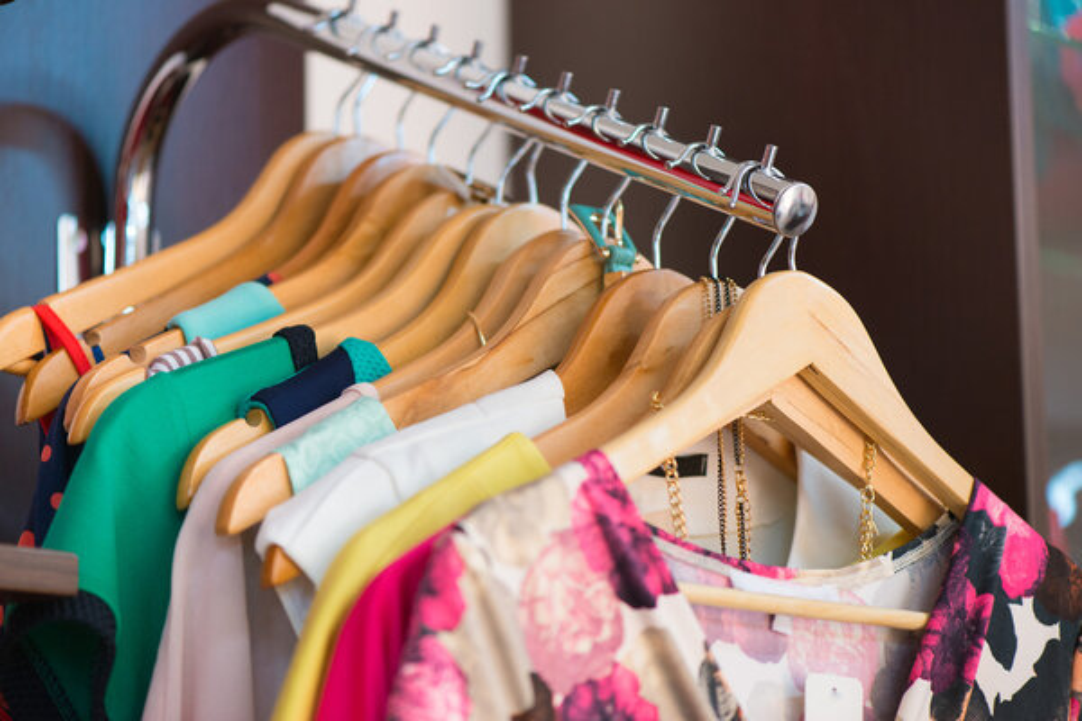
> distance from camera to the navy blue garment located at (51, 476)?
Approx. 106 cm
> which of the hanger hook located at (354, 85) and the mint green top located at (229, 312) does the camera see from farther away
The hanger hook
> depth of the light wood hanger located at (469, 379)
Approx. 102 cm
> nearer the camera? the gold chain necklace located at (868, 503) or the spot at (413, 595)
The spot at (413, 595)
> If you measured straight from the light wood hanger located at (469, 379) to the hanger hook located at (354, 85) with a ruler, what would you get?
Approx. 38 cm
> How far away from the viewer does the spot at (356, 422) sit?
Approx. 97 cm
